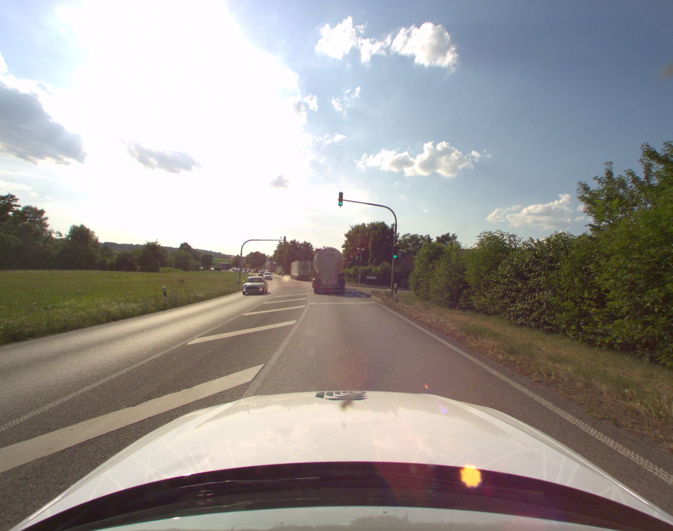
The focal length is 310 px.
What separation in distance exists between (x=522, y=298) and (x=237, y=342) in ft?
27.3

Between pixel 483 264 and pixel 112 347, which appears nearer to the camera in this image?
pixel 112 347

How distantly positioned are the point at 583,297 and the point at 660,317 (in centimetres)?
221

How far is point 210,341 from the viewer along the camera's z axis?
7205mm

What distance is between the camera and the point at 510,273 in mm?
9845

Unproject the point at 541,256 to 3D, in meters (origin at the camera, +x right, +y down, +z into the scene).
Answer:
(6.13, -0.26, 9.28)

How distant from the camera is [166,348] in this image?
6.39 meters

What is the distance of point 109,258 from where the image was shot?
74.4m

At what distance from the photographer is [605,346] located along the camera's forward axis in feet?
20.3

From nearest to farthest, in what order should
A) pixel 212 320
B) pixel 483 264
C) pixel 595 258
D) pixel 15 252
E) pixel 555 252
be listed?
1. pixel 595 258
2. pixel 555 252
3. pixel 212 320
4. pixel 483 264
5. pixel 15 252

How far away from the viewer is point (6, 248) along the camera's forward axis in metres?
45.6

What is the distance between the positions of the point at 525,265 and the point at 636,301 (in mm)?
4181

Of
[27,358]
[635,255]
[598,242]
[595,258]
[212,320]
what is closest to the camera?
[27,358]

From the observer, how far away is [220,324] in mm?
9631

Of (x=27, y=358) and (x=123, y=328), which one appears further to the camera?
(x=123, y=328)

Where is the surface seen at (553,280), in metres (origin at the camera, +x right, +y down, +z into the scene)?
(5.59, 0.39, 7.97)

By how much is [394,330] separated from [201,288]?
67.1ft

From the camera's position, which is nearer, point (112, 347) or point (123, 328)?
point (112, 347)

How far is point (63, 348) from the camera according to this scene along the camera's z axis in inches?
260

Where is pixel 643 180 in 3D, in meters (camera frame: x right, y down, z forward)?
(9.48, -2.60, 9.66)

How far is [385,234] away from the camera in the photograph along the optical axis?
4786 centimetres

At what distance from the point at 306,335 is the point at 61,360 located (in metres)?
4.84

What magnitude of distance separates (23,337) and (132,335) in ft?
12.2
